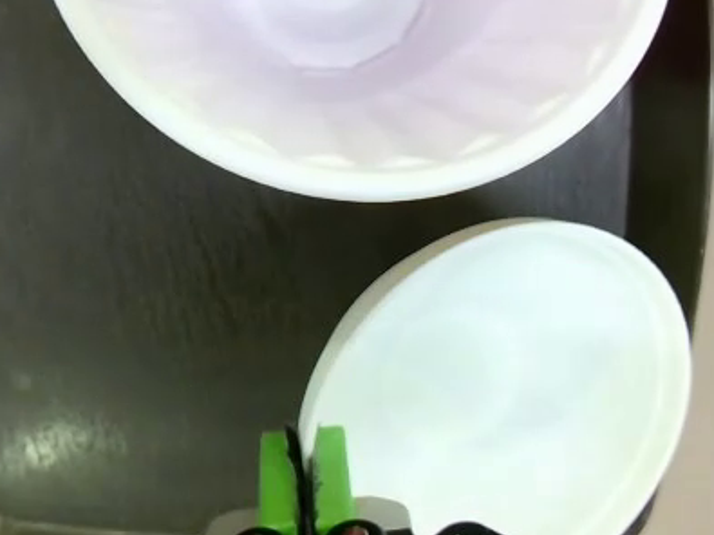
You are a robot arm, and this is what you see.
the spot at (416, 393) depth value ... 0.154 m.
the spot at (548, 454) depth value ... 0.162 m.
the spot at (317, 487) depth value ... 0.116 m.
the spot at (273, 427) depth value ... 0.222 m.
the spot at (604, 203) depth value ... 0.211 m.
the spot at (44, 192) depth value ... 0.189 m.
